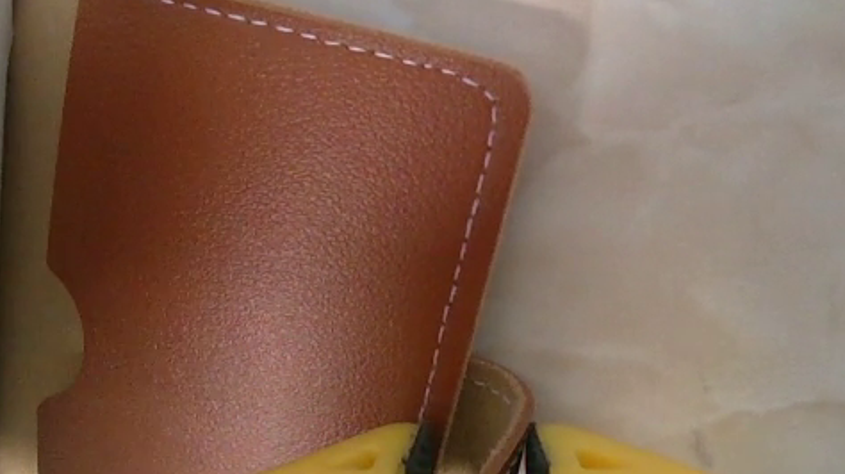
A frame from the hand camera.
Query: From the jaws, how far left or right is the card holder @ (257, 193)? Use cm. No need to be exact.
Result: 3 to the left
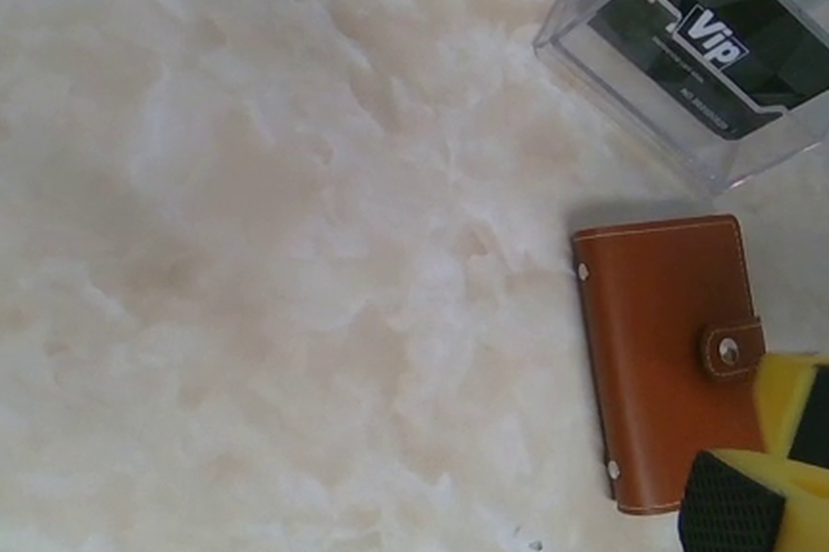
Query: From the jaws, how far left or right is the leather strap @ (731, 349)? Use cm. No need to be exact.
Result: 16 to the right
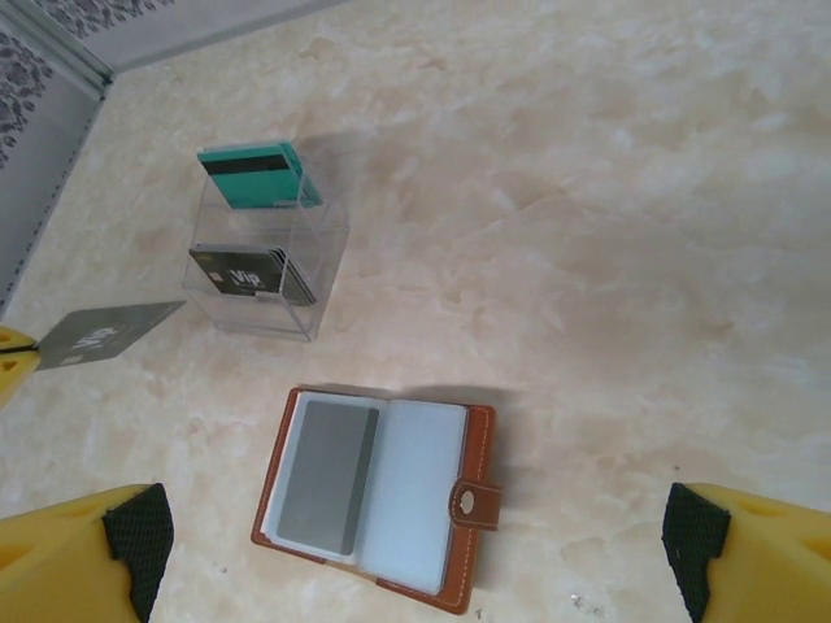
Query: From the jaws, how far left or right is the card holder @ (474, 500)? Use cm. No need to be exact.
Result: 3 to the right
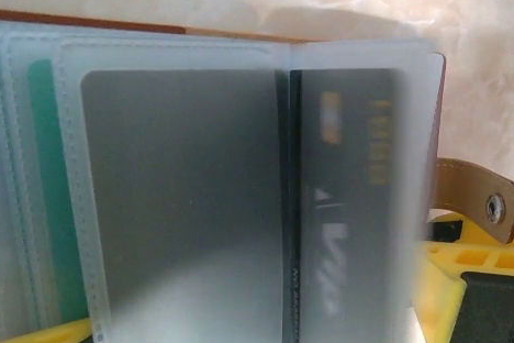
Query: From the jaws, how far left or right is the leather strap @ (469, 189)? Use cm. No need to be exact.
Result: 5 to the right
